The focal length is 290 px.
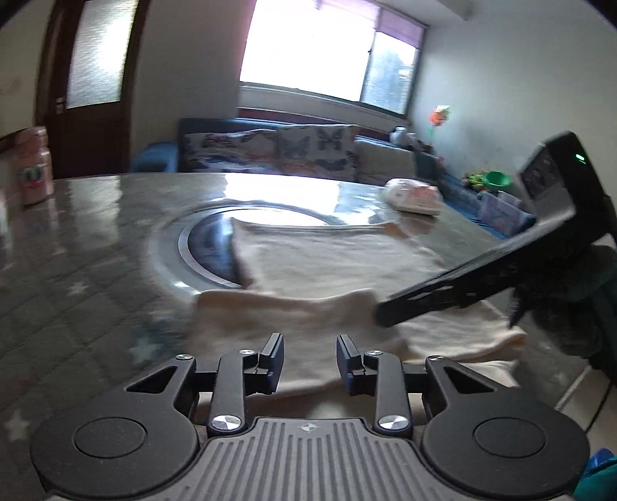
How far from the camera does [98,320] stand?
0.653 feet

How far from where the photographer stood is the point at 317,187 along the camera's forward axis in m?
0.65

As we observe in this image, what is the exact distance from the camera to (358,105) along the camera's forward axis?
8.748 feet

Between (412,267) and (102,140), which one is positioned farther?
(102,140)

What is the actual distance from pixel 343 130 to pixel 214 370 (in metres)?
2.17

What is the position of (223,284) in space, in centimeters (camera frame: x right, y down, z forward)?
(-9.0, 1.3, 28.8)

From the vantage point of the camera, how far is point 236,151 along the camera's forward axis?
1.69 metres

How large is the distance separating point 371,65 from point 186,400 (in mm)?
3464

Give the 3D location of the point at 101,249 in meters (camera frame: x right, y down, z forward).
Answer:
(-0.259, -0.027, 0.286)

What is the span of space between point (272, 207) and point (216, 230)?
13.6 centimetres

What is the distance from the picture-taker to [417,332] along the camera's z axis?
0.25 meters

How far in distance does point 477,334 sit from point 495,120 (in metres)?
2.64

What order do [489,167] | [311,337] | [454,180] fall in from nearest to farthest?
[311,337] < [489,167] < [454,180]

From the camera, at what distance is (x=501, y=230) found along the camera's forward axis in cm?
185.4

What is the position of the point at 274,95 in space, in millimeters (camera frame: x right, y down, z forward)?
(-335, -1611, 2267)

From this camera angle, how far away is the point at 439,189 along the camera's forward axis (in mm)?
2468

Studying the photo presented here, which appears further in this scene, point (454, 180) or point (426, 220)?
point (454, 180)

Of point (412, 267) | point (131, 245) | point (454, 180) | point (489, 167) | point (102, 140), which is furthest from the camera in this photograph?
point (454, 180)

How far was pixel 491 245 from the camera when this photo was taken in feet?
1.90

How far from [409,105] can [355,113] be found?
2.791ft

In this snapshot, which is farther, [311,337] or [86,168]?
[86,168]

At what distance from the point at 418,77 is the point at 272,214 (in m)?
3.40

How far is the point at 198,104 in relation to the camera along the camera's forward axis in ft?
5.39
